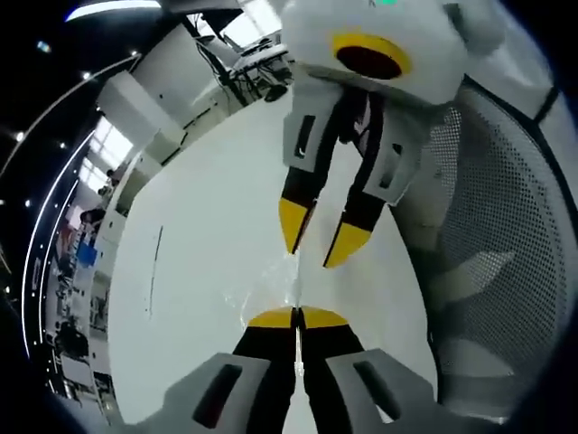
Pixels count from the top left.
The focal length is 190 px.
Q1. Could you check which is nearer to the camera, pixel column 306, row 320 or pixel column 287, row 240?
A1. Pixel column 306, row 320

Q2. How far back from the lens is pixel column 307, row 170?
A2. Approx. 0.116 metres

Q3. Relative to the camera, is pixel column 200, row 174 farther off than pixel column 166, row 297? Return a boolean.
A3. True

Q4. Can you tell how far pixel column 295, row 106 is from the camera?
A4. Approx. 0.101 metres

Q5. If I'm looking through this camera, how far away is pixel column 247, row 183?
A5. Approx. 0.397 metres

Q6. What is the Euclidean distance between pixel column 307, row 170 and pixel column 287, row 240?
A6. Approx. 0.056 metres

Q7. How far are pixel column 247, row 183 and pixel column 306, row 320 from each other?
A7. Approx. 0.349 metres

